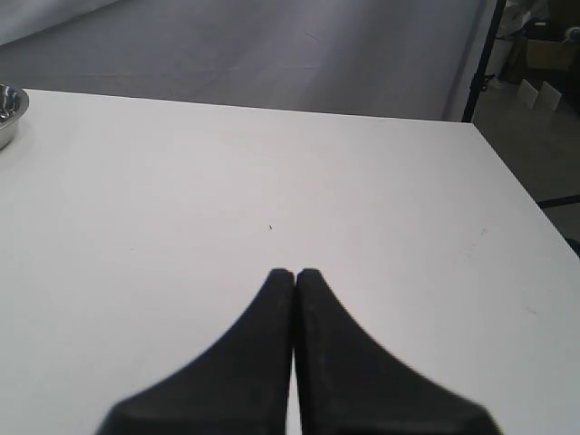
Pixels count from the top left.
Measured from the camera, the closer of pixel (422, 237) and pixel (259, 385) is pixel (259, 385).
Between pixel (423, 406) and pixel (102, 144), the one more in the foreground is pixel (423, 406).
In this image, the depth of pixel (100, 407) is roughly 10.7 in.
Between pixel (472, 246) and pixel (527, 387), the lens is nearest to pixel (527, 387).
